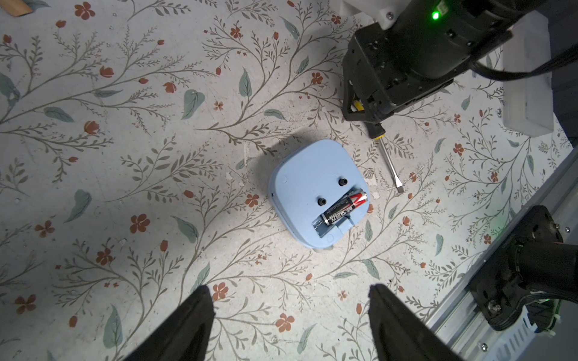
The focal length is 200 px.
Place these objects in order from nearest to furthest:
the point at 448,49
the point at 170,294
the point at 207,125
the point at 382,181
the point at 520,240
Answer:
the point at 448,49
the point at 170,294
the point at 207,125
the point at 382,181
the point at 520,240

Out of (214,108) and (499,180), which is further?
(499,180)

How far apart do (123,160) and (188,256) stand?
103 millimetres

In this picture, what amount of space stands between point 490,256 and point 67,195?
501 mm

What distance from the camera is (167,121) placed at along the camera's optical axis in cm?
20.1

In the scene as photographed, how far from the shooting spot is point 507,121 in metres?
0.328

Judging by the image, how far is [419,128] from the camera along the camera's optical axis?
28.4 centimetres

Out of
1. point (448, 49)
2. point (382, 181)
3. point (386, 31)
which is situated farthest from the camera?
point (382, 181)

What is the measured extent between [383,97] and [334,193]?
87 mm

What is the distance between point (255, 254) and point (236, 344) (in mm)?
78

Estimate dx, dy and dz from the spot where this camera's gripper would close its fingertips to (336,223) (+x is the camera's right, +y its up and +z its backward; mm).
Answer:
(48, 11, -105)

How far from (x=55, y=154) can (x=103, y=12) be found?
0.448 feet

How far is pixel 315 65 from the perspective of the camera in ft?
0.830

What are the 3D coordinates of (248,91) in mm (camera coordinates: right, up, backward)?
(-44, 93, -226)

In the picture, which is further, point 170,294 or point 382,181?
point 382,181

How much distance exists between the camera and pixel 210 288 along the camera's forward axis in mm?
192

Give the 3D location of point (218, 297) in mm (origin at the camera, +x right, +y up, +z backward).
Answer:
(-66, -105, -193)

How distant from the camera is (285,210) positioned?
18.2 centimetres

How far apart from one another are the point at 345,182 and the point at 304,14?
0.697 feet

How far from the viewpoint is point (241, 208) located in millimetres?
209

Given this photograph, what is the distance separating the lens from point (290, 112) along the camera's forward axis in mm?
237

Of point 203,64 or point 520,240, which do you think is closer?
point 203,64

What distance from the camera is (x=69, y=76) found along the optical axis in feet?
0.604

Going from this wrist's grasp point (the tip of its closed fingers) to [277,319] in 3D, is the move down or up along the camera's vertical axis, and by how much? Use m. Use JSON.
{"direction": "down", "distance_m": 0.081}

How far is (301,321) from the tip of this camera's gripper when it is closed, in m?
0.145

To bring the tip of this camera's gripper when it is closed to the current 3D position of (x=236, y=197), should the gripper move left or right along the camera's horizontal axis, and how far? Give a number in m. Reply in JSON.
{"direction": "left", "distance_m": 0.053}

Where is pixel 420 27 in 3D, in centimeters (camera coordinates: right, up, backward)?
(8.9, 9.7, -13.6)
